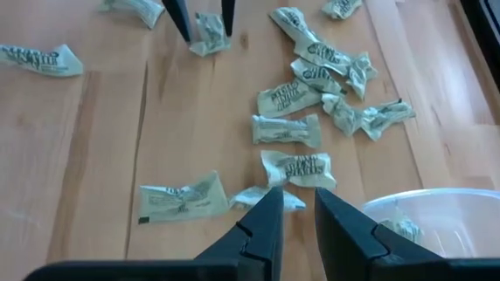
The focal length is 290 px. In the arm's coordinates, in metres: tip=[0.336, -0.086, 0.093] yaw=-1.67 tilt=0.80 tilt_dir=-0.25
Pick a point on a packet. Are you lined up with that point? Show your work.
Packet: at (302, 169)
Where the gripper would land if lowered straight down: (270, 241)
Gap right in the picture ≈ 0.023 m
Gap up in the picture ≈ 0.054 m
Picture right, in the arm's axes = (cos(yaw), sin(yaw)) = (cos(-1.67), sin(-1.67)) = (-0.099, -0.995)
Picture up, in the arm's axes = (-sin(yaw), cos(yaw)) = (0.995, -0.099)
Move = gap right × picture right + gap up × picture up = 0.023 × (-0.099, -0.995) + 0.054 × (0.995, -0.099) = (0.051, -0.028) m
Goal = tip + move = (0.336, -0.086) + (0.051, -0.028) = (0.387, -0.114) m
Length of the move = √(0.051² + (-0.028)²) = 0.058 m
Lined up (within 0.02 m)? 0.058 ≥ 0.02, so no
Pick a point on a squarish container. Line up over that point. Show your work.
Squarish container: at (475, 222)
Where the gripper would land if lowered straight down: (270, 241)
Gap right in the picture ≈ 0.174 m
Gap up in the picture ≈ 0.019 m
Picture right, in the arm's axes = (cos(yaw), sin(yaw)) = (cos(-1.67), sin(-1.67)) = (-0.099, -0.995)
Picture up, in the arm's axes = (-sin(yaw), cos(yaw)) = (0.995, -0.099)
Move = gap right × picture right + gap up × picture up = 0.174 × (-0.099, -0.995) + 0.019 × (0.995, -0.099) = (0.002, -0.175) m
Goal = tip + move = (0.336, -0.086) + (0.002, -0.175) = (0.338, -0.261) m
Length of the move = √(0.002² + (-0.175)²) = 0.175 m
Lined up already (within 0.02 m)? 0.175 ≥ 0.02, so no
